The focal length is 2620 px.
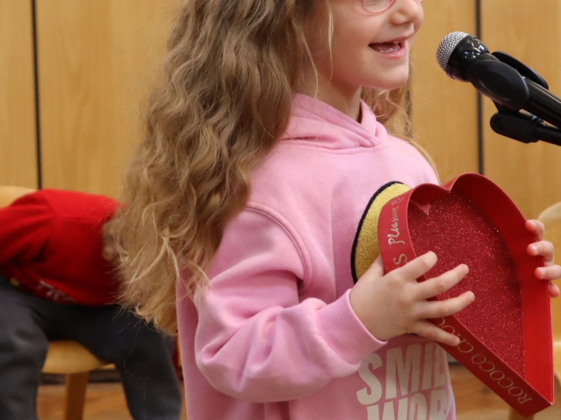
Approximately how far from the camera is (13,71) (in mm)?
7484

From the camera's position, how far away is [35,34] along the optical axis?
752 cm

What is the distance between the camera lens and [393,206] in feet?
8.21

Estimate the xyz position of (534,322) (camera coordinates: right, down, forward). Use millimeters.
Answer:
(262, 116, 2727)

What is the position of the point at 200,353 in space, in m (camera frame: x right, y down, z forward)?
(-0.08, 0.14, 2.58)

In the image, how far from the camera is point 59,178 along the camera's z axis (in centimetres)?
755

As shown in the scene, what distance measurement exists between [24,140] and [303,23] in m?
4.75

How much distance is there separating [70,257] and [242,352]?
3.10 metres

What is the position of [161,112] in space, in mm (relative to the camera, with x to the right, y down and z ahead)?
(-132, -109, 2902)

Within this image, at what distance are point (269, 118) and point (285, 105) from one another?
22mm

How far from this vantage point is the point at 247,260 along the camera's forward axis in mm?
2573

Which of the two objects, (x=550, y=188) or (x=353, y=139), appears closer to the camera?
(x=353, y=139)

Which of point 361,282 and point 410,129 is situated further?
point 410,129

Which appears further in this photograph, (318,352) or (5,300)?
(5,300)

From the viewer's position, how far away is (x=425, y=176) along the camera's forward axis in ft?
9.71

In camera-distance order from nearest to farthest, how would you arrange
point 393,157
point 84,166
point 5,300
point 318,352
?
1. point 318,352
2. point 393,157
3. point 5,300
4. point 84,166

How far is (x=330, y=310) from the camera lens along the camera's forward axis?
8.13 feet

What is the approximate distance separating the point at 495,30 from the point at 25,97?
1421 millimetres

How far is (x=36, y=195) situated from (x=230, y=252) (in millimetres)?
3142

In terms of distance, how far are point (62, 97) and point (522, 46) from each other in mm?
1399

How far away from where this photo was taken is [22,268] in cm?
562

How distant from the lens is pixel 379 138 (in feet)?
9.51

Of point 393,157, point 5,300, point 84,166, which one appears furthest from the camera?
point 84,166
